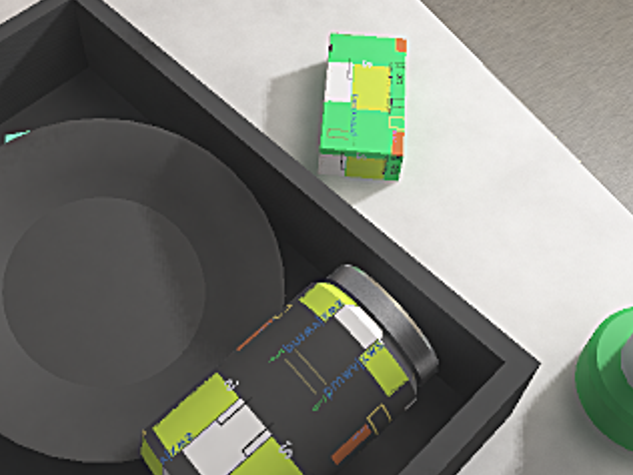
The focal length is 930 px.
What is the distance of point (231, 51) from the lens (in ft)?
2.319

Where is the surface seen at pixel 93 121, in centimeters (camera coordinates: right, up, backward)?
(-13.8, 7.2, -56.9)

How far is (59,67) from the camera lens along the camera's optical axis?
2.175 feet

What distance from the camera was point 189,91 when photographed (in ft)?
1.928

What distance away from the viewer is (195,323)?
0.559 metres

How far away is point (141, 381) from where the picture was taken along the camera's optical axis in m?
0.536

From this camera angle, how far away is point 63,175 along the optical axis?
56.5cm

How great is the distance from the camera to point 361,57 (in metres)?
0.669

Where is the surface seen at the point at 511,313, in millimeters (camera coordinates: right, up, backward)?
(123, -47, -601)

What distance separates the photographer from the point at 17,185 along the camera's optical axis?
1.807ft

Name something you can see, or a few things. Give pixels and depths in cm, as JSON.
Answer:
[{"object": "jar", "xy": [289, 409], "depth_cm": 44.5}, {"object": "plate", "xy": [93, 283], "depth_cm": 55.0}]
